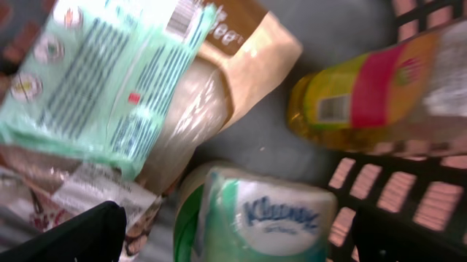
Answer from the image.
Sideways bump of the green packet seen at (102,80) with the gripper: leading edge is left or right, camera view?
left
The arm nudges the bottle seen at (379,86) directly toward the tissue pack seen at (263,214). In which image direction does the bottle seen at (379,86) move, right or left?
left
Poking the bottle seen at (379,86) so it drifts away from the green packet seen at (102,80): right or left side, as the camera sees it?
left
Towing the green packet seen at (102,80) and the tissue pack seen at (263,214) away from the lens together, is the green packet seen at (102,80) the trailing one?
no
